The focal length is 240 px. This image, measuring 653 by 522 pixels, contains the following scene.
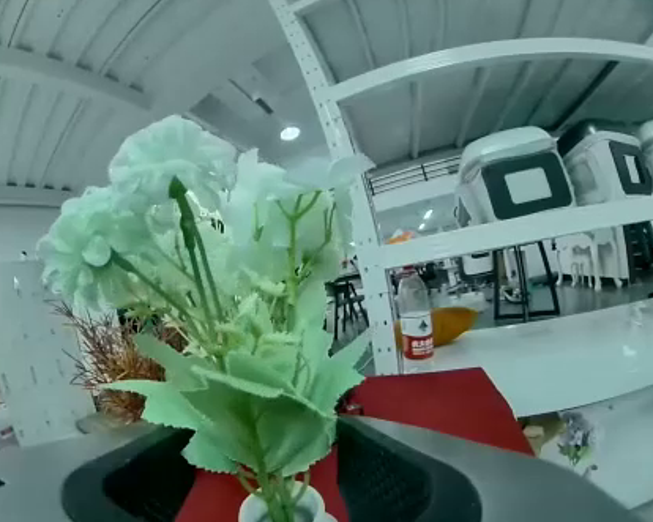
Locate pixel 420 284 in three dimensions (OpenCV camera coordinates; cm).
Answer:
(26.0, 6.0, 66.5)

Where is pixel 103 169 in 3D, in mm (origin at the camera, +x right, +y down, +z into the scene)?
(-2288, -1127, 1839)

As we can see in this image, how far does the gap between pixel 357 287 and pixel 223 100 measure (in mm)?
4251

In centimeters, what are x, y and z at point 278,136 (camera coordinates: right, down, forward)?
(-107.0, -314.6, 572.4)

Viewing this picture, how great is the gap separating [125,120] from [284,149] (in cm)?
512.4

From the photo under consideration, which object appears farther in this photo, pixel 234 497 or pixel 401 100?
pixel 401 100

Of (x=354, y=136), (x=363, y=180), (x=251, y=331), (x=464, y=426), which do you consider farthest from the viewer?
(x=354, y=136)

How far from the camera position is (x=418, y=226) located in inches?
221.03

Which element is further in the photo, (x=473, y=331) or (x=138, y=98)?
(x=138, y=98)

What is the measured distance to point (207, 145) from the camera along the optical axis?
67 mm

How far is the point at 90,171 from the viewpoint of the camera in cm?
179.5

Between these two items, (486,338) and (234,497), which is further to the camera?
(486,338)

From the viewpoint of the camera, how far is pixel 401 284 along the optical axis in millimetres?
669

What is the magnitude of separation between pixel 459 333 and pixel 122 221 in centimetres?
97.4

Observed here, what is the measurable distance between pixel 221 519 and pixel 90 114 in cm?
267.1

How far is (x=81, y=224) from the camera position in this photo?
0.05m

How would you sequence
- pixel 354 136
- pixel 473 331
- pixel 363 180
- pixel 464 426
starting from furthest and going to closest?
1. pixel 473 331
2. pixel 354 136
3. pixel 363 180
4. pixel 464 426

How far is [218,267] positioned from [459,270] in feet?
18.60

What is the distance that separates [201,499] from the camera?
153 mm

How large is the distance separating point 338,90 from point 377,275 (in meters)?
0.45

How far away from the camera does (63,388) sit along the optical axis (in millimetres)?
1172

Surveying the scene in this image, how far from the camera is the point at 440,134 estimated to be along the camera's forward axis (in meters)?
0.89

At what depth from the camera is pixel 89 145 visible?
60.62 inches
